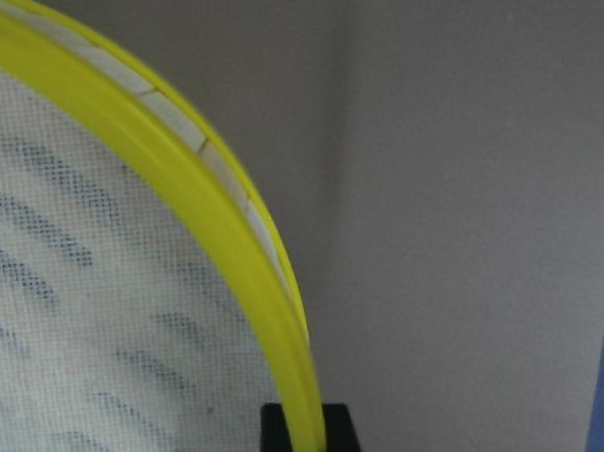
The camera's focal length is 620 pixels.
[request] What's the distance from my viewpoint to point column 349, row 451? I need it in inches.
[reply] The camera is 5.3 inches from point column 349, row 451.
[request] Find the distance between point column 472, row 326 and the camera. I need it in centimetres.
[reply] Roughly 23.4 centimetres from the viewpoint.
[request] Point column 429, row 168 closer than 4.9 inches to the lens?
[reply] no
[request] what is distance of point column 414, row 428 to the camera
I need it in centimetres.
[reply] Depth: 24.1 centimetres.
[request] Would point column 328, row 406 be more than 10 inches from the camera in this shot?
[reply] no
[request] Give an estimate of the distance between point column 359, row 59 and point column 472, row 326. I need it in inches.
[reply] My estimate is 4.1 inches.
